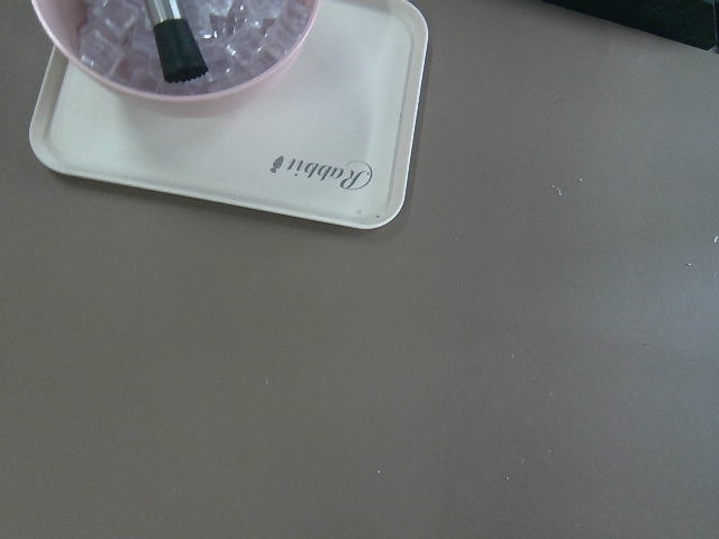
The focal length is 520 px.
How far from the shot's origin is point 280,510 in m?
0.40

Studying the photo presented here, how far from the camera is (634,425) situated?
0.46 meters

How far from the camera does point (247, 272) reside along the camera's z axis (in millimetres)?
430

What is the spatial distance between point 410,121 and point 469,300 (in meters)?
0.17

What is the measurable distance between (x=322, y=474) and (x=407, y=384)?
0.10 m

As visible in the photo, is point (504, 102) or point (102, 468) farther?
point (504, 102)

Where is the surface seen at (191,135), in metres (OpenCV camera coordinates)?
(-0.141, -0.115, 0.438)

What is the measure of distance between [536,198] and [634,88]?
0.534 feet

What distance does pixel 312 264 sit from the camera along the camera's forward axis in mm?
439

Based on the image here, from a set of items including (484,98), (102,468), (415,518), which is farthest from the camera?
(484,98)

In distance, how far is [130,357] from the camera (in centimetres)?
40.5

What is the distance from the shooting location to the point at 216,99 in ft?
1.15

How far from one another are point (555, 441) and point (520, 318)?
0.11 meters

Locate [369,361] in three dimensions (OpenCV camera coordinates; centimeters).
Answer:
(0.7, 7.3, 43.3)

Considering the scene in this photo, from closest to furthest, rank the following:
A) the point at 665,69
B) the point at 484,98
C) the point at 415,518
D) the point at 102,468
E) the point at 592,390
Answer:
the point at 102,468, the point at 415,518, the point at 592,390, the point at 484,98, the point at 665,69

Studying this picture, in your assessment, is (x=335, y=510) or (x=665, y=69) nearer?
(x=335, y=510)

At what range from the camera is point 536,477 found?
1.436ft

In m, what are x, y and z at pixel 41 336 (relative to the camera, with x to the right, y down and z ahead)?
(-0.243, 0.049, 0.398)

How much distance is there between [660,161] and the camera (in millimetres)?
508

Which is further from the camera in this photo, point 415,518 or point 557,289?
point 557,289

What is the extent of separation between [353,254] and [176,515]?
9.61 inches

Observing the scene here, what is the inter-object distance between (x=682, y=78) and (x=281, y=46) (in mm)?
414

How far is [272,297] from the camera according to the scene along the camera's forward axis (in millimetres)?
430
